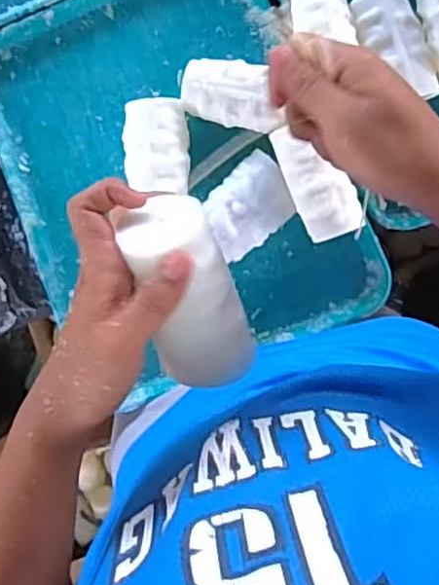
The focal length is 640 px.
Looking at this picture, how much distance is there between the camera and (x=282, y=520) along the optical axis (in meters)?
0.342

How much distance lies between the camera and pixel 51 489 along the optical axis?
38.5cm

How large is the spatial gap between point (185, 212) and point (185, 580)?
18.2 cm

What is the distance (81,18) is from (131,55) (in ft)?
0.245

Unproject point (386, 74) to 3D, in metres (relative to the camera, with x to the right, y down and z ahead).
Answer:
(0.096, -0.125, 0.356)

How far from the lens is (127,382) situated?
371mm

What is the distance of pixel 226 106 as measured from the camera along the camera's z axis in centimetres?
63.9

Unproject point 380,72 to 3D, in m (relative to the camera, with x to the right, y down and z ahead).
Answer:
(0.092, -0.126, 0.356)

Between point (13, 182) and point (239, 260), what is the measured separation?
26.7cm

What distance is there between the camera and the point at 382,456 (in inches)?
14.13

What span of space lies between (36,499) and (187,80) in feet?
1.369

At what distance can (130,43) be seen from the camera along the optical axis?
0.684 m

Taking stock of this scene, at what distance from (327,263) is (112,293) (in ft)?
1.182

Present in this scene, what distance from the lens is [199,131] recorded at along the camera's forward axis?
67.8cm

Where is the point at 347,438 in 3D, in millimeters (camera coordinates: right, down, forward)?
(68, 74, 373)

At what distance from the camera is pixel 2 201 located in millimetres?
714

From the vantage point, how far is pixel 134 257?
0.381 metres
